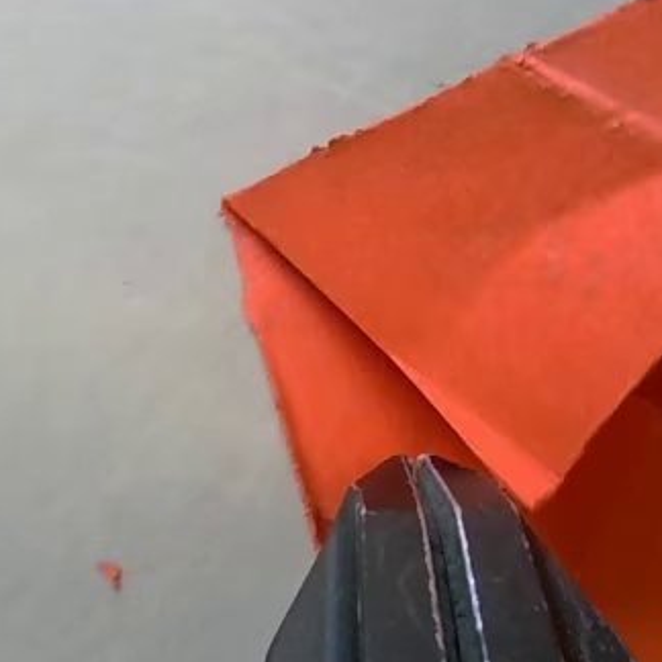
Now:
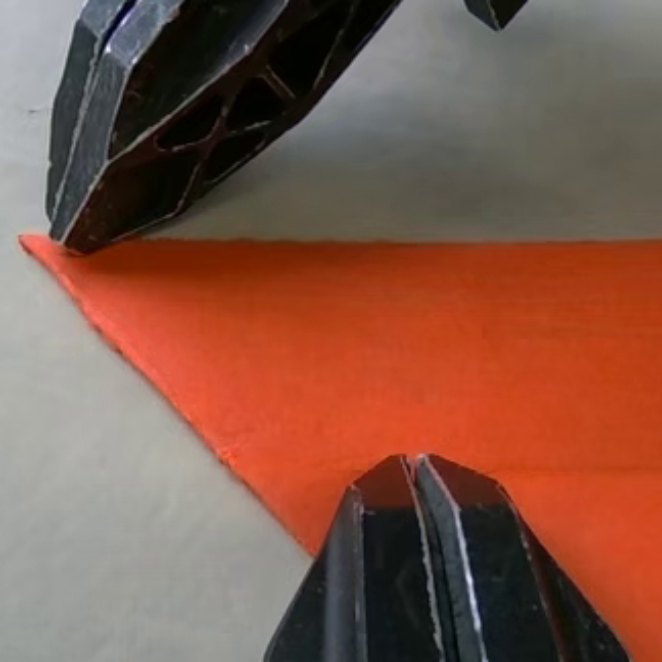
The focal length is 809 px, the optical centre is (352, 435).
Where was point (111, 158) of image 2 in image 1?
moved
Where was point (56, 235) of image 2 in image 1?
moved
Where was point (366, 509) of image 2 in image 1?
on the gripper
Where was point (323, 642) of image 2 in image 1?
on the gripper
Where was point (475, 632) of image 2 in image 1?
on the gripper
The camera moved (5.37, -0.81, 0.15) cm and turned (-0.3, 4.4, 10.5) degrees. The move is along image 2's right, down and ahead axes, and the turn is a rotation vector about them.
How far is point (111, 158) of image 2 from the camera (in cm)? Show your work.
Same point in image 1: it moved, so can't triangulate
Depth ≈ 10.5 cm
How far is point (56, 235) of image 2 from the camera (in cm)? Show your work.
Same point in image 1: it moved, so can't triangulate
Depth ≈ 11.7 cm
